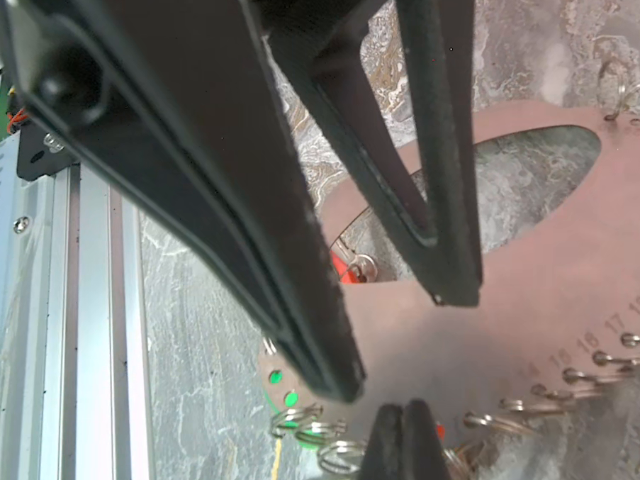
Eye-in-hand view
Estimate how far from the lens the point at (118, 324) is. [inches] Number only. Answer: 10.7
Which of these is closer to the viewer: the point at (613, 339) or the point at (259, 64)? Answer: point at (259, 64)
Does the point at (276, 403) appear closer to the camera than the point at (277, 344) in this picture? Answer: No.
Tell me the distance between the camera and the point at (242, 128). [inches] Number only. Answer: 2.5
